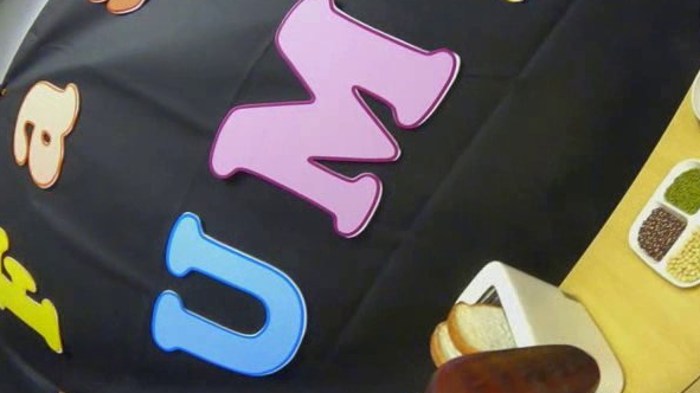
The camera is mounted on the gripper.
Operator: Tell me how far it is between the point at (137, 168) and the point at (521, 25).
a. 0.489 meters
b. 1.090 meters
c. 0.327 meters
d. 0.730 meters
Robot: d.
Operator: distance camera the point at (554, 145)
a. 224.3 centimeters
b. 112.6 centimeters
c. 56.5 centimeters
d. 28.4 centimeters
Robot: c.
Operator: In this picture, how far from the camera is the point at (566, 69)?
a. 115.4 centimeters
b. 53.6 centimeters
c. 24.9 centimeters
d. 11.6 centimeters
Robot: b.
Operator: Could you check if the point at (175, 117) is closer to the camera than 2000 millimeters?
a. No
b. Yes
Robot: b.
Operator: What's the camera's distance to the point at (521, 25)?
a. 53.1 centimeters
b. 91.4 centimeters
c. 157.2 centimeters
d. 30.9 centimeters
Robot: a.
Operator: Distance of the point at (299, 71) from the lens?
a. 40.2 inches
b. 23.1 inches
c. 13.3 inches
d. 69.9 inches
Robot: b.
